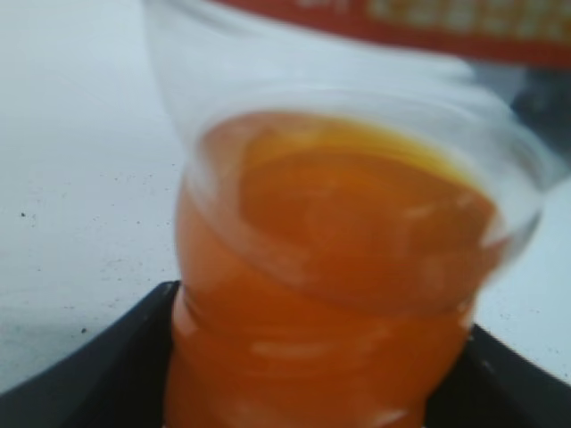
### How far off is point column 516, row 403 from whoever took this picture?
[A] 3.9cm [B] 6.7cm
B

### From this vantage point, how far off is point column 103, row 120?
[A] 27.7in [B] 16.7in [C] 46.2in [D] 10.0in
D

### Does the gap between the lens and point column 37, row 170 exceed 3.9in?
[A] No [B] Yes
B

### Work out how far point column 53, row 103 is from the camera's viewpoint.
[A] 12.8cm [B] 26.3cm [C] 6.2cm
B

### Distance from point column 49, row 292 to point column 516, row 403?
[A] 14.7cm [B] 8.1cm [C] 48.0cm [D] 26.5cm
A

